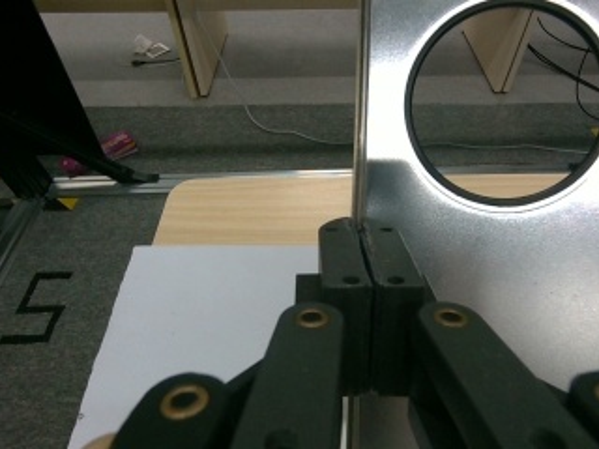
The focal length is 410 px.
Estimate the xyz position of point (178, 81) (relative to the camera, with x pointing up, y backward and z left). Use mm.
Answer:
(596, -1715, 500)

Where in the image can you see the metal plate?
(525, 232)

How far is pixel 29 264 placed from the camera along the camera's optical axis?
113.9 cm

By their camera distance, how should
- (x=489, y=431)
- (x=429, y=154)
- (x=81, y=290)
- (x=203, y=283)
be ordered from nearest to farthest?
(x=489, y=431), (x=203, y=283), (x=81, y=290), (x=429, y=154)

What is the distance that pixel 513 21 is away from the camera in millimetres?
1414

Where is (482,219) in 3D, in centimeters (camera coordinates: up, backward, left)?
(0.1, -10.7, -4.9)

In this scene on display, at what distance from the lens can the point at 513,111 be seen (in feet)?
4.864

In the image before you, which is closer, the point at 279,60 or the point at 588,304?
the point at 588,304

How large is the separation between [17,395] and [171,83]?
125.1 centimetres

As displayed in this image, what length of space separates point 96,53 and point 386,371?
7.224ft

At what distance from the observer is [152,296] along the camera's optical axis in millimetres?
293

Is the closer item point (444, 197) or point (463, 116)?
point (444, 197)

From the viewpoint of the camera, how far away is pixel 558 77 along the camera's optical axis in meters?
1.620

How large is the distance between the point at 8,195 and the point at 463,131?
1505 millimetres

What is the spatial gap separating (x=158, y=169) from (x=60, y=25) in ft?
4.328

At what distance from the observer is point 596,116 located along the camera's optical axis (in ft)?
4.727

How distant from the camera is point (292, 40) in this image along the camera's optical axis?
1.933 m

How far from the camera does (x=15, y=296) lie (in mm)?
1077
